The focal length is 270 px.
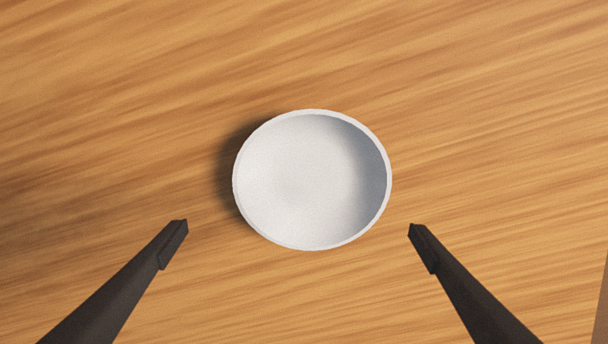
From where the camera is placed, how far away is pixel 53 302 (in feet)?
0.868

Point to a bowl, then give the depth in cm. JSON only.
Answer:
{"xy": [312, 179], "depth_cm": 20.4}

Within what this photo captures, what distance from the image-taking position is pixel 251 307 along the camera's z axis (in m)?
0.267

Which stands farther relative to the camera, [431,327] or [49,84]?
[431,327]

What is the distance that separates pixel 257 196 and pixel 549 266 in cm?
26.8

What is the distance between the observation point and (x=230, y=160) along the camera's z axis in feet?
0.662

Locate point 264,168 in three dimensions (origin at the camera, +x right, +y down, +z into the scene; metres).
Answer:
(-0.029, -0.003, 0.197)

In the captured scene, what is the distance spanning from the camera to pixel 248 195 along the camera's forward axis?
196 mm

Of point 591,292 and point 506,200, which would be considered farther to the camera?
point 591,292

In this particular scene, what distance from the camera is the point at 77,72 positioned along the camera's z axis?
0.176 m

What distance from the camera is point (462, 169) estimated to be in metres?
0.205

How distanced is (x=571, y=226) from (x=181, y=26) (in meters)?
0.332

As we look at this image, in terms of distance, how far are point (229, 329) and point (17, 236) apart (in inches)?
8.07

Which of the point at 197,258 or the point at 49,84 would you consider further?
the point at 197,258

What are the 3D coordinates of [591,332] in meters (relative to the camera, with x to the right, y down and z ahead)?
(0.299, 0.167, 0.283)

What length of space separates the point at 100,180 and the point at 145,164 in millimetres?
40

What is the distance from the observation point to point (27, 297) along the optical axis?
0.262 m

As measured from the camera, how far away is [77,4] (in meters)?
0.160
